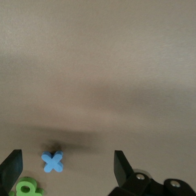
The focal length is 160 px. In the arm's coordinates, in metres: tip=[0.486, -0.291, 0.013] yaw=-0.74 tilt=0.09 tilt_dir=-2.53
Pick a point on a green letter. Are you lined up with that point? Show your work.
Green letter: at (27, 188)
Going straight down, the gripper lands at: (69, 148)
Error right in the picture ≈ -0.054 m
Error up in the picture ≈ -0.053 m
Picture right, in the arm's axes = (cos(yaw), sin(yaw)) = (cos(-0.74), sin(-0.74)) = (0.738, -0.674)
Picture up, in the arm's axes = (-sin(yaw), cos(yaw)) = (0.674, 0.738)
Move = error right × picture right + error up × picture up = -0.054 × (0.738, -0.674) + (-0.053) × (0.674, 0.738) = (-0.076, -0.003) m
Target = tip + move = (0.486, -0.291) + (-0.076, -0.003) = (0.410, -0.294) m
Distance to move = √((-0.076)² + (-0.003)²) = 0.076 m
Lined up (within 0.02 m)? 0.076 ≥ 0.02, so no
